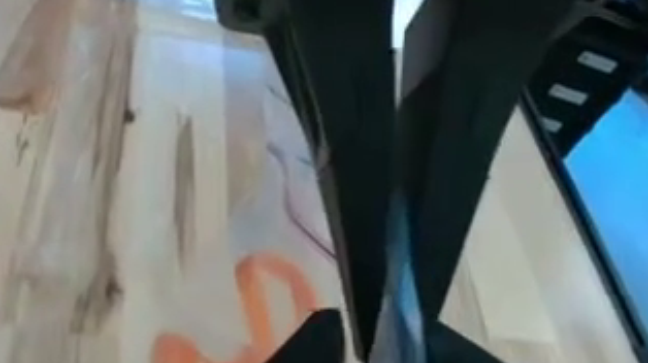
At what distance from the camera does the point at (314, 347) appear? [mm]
86 mm.
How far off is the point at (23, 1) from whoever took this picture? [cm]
36.2 cm.
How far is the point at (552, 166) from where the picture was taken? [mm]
466 mm.
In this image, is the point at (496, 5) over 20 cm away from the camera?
No.
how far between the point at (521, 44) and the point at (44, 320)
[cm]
20.0 cm.
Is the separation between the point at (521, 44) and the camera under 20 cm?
Yes.
